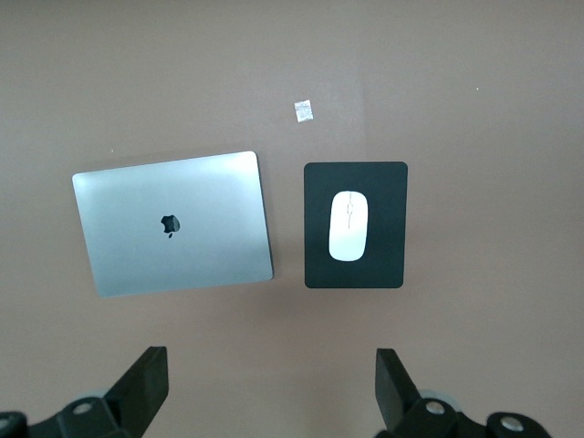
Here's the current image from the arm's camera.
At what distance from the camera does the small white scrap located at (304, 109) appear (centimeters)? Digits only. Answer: 54.1
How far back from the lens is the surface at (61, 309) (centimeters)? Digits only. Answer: 61.8
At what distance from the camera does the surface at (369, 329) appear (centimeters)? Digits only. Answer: 59.8
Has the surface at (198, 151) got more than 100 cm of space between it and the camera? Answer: nope
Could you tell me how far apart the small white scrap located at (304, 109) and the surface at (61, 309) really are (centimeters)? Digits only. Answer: 54.2
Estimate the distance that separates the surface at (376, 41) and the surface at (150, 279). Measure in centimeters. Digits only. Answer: 51.9
